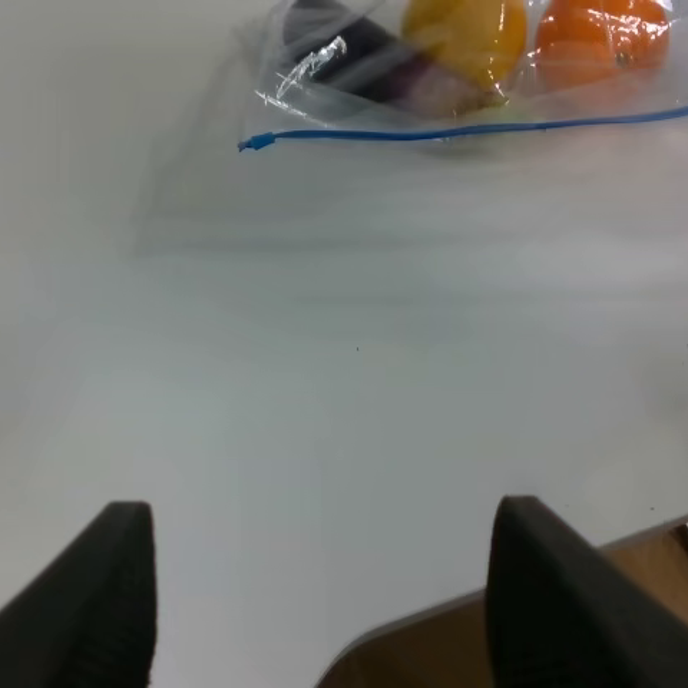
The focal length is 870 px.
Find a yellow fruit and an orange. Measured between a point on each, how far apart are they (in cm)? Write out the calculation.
Yellow fruit: at (473, 36), depth ~ 51.0 cm
Orange: at (591, 42), depth ~ 51.3 cm
Difference in the image plane ~ 6.9 cm
Depth difference = 51.3 - 51.0 = 0.3 cm
Straight-line distance = sqrt(difference in the image plane**2 + depth difference**2) = sqrt(6.9**2 + 0.3**2) = 6.9 cm
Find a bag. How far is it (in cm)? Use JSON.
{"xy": [387, 70], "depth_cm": 53.2}
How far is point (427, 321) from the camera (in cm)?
46.6
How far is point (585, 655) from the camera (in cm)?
12.0
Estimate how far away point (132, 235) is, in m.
0.483
